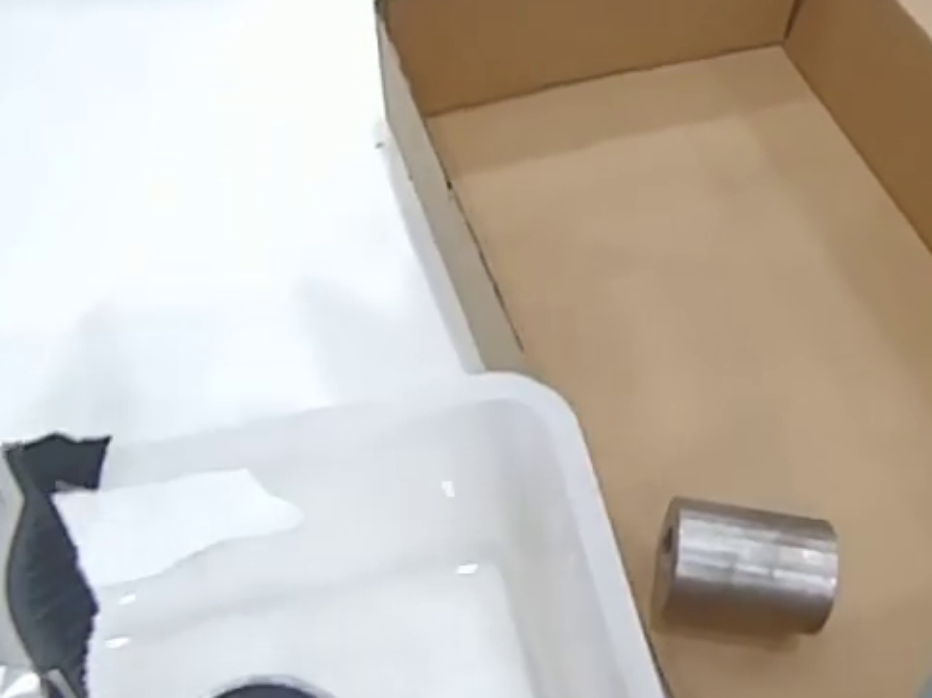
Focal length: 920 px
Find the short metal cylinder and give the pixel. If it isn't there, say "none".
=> x=745, y=564
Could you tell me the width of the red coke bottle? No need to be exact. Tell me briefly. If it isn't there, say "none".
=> none
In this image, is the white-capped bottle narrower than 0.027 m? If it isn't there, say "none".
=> none
